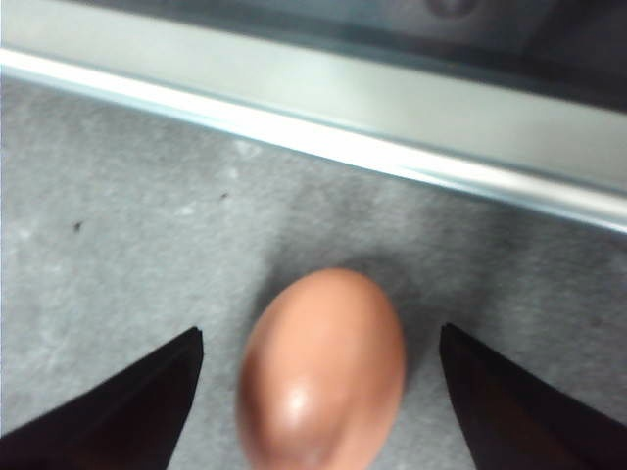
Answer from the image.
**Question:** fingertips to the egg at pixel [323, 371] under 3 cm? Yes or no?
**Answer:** yes

